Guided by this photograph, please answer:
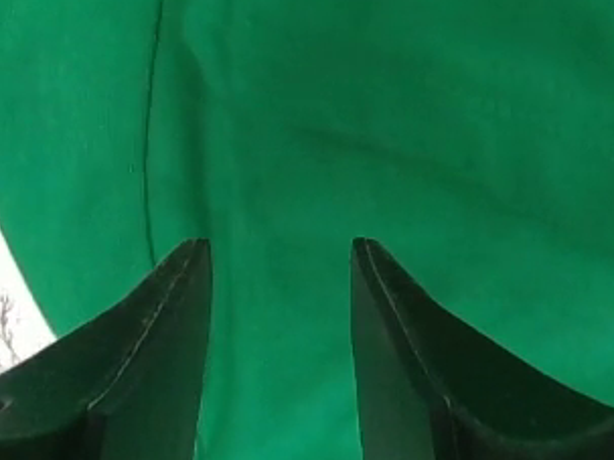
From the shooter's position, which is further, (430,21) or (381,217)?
(381,217)

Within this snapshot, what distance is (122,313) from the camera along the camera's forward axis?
103 millimetres

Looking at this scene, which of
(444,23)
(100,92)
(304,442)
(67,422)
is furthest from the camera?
(304,442)

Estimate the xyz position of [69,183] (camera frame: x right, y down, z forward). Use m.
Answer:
(-0.054, -0.011, 0.180)

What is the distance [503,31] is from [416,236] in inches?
1.87

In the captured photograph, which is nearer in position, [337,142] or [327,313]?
[337,142]

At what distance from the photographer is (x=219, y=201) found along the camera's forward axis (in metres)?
0.174

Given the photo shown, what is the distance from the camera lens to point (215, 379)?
200mm

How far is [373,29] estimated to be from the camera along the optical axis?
142 mm

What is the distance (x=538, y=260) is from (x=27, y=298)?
131 mm

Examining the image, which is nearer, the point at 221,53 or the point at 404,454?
the point at 404,454

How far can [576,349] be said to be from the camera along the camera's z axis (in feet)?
0.563

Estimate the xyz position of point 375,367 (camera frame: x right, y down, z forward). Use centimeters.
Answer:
(0.8, 1.7, 10.1)

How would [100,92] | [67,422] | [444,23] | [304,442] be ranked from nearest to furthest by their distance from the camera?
[67,422], [444,23], [100,92], [304,442]

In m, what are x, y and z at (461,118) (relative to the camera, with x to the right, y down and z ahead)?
(0.029, -0.021, 0.149)

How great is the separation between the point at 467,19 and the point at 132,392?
0.091m

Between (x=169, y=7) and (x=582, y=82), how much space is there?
0.079 metres

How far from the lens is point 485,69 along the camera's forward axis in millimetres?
142

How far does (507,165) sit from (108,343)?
8.9 centimetres

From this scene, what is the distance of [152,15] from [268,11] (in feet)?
0.083

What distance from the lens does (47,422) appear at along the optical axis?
6.4 cm

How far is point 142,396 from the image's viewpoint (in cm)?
8.2

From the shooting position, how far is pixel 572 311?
16.7cm
